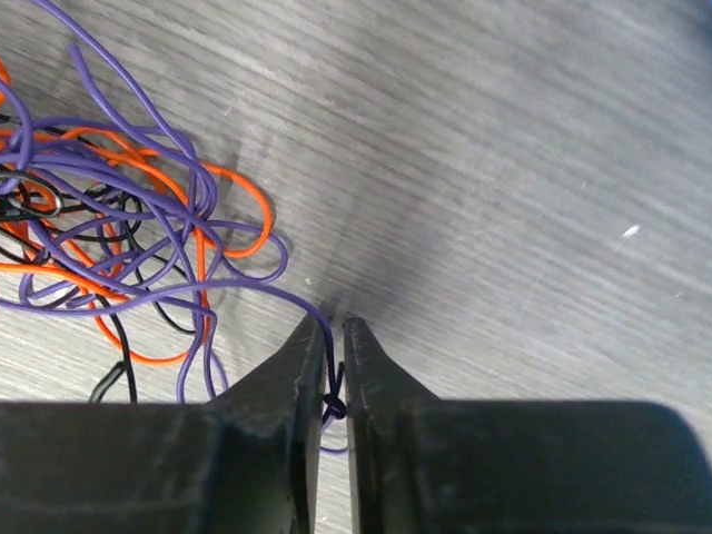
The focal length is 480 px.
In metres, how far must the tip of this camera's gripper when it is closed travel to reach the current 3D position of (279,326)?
0.02

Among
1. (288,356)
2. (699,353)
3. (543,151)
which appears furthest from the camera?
(699,353)

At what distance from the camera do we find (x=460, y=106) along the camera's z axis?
4.77 inches

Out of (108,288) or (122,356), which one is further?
(122,356)

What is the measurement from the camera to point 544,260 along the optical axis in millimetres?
139

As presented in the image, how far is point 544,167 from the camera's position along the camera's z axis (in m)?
0.13

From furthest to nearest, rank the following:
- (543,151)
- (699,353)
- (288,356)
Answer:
(699,353) > (543,151) > (288,356)

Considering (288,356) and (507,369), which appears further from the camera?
(507,369)

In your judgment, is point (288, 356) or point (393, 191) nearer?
point (288, 356)

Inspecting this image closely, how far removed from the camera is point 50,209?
114 millimetres

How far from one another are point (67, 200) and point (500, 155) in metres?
0.12

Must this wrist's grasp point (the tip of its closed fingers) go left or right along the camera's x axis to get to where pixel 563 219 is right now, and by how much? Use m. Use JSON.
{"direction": "right", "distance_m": 0.064}

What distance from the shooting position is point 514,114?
0.399 feet

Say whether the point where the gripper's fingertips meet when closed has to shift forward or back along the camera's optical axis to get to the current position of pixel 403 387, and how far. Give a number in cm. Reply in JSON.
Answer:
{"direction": "back", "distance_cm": 6.2}

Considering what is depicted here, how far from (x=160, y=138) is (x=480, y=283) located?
9.9 cm

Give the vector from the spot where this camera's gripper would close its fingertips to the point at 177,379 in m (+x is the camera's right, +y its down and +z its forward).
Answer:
(-0.057, 0.023, 0.020)

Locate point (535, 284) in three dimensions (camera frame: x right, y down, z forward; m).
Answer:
(0.053, 0.005, 0.143)

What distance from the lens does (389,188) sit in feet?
0.43

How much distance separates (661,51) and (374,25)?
6.7 cm

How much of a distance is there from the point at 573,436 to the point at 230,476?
2.5 centimetres

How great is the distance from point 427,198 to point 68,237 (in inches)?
3.75

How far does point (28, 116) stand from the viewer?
104 millimetres

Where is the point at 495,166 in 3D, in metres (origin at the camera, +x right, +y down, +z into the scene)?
(0.037, -0.026, 0.128)

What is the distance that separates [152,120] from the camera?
0.13m

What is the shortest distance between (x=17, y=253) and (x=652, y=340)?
19.6 cm

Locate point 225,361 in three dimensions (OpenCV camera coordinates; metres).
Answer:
(-0.045, 0.032, 0.164)

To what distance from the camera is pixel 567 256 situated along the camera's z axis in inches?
5.44
